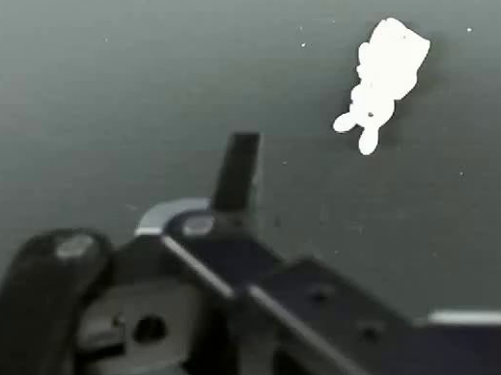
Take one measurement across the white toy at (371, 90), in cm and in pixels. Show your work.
Physical size ≈ 9.3 cm
Opposite edges: (346, 131), (409, 30)
Apparent size = √((409 − 346)² + (131 − 30)²) = 119 px
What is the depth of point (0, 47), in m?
0.525
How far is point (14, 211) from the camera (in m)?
0.568
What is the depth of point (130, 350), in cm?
11.4
